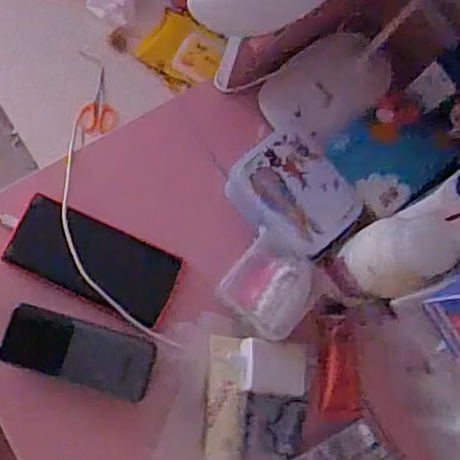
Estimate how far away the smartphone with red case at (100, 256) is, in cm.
55.9
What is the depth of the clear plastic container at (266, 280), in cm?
51.8
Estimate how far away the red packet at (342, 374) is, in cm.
54.6
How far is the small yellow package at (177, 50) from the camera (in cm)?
85.9
